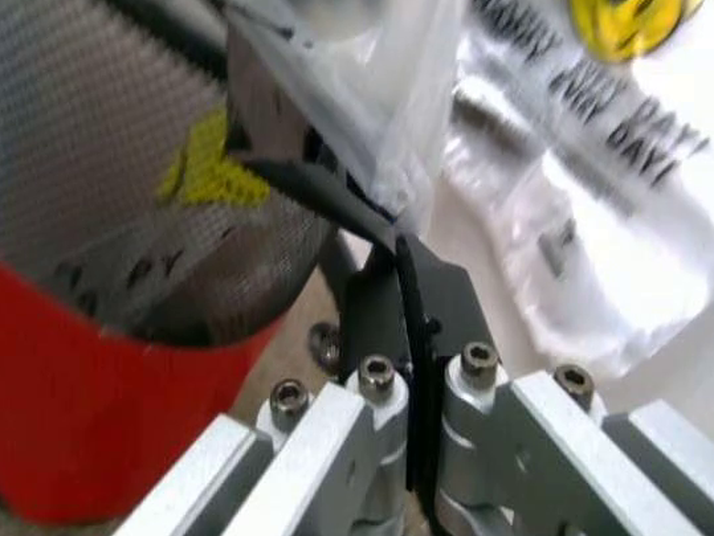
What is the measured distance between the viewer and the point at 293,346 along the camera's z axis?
1.543ft

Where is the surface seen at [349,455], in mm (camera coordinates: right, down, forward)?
(-1, 24, 75)

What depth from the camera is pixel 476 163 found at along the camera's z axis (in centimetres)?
38.3

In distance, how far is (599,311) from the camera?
25.7cm

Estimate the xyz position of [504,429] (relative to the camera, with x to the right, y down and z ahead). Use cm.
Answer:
(2.9, 2.4, 8.5)

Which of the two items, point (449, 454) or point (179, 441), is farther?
point (179, 441)

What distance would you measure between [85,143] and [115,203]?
1.9 cm

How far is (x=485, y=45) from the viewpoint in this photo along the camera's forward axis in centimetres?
37.5

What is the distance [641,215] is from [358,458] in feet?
0.83

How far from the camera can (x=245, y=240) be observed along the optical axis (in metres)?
0.18

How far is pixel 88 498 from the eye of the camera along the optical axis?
245 millimetres

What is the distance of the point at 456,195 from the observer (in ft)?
1.33

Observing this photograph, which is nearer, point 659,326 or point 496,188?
point 659,326

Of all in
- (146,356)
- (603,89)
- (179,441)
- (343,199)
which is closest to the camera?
(343,199)

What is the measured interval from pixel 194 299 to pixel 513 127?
28.5 cm

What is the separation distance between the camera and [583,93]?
0.33 metres

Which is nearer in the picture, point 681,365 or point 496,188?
point 681,365

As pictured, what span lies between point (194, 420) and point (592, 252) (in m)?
0.26

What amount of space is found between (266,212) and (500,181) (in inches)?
9.94

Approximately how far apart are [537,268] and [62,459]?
0.30 meters

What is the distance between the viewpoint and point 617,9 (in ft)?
1.05

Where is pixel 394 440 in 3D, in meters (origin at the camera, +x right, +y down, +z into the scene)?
(0.008, 0.027, 0.091)

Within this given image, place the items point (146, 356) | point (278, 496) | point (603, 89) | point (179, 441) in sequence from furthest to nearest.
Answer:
point (603, 89), point (179, 441), point (146, 356), point (278, 496)
